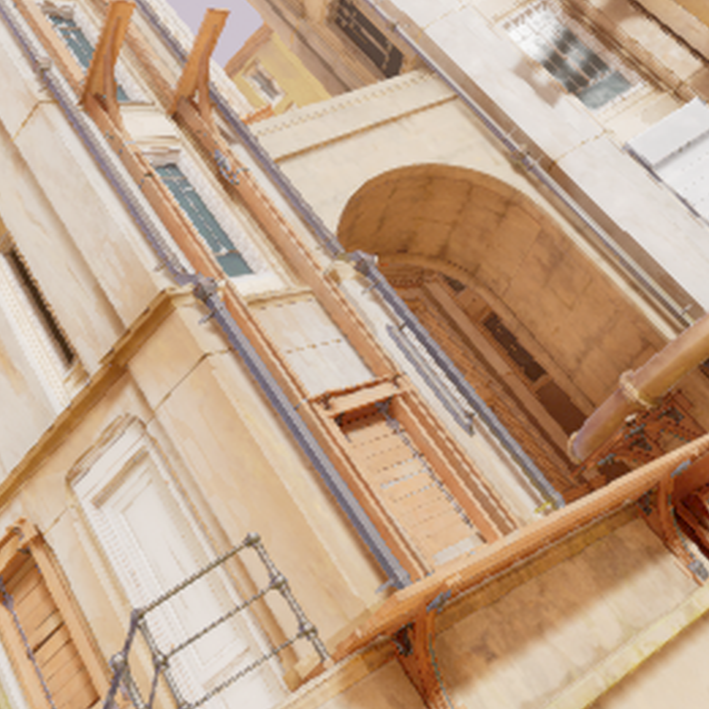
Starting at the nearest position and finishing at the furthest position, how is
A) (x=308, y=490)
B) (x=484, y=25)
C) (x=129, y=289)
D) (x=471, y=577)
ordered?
(x=471, y=577), (x=308, y=490), (x=129, y=289), (x=484, y=25)

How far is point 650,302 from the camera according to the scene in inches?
580

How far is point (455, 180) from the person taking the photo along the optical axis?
15857 millimetres

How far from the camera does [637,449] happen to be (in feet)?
52.5

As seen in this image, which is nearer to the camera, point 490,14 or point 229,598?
point 229,598

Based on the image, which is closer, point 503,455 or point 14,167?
point 503,455

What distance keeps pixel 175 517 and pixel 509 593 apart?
182 inches

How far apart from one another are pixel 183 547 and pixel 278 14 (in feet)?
48.8

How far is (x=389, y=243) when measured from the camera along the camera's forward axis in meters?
17.2

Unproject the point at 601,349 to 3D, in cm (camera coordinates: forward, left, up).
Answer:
(1575, -417, 12)

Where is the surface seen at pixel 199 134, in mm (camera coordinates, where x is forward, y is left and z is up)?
(12920, 2398, 3356)

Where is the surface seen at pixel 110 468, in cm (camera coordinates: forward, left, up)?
(1051, 306, -140)

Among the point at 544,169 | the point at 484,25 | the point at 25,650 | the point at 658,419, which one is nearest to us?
the point at 25,650

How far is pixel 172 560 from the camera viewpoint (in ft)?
33.3

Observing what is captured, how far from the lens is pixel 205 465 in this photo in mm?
9569

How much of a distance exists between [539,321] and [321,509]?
8.87 m

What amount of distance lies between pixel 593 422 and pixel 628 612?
305 inches

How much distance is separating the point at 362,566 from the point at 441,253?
980cm

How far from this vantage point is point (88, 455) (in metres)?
10.6

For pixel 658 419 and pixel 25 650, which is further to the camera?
pixel 658 419

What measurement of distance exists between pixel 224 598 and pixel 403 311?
14.2 ft

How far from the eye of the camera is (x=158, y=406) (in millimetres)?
9935

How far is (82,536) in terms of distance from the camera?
10.6 m
